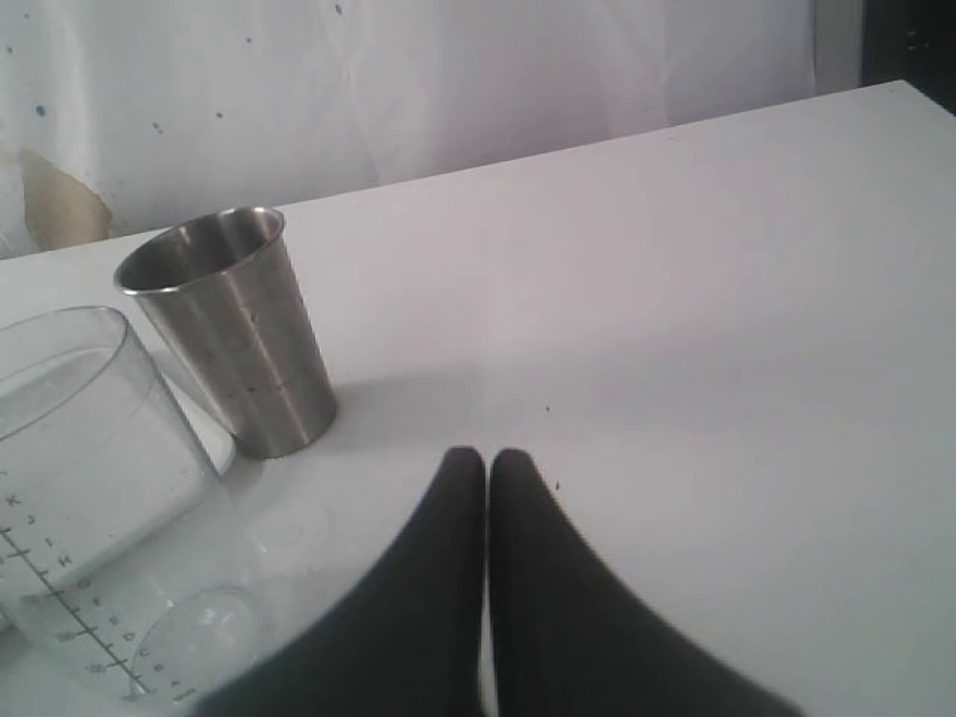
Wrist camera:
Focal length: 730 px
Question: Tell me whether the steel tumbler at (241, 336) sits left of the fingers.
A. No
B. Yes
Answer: B. Yes

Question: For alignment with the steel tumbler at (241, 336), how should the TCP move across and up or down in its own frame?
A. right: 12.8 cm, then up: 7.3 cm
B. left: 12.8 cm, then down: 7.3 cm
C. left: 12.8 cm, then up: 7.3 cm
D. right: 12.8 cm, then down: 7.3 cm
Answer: B. left: 12.8 cm, then down: 7.3 cm

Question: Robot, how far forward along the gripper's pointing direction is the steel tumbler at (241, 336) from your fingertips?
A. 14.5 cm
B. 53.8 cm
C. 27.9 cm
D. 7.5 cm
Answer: C. 27.9 cm

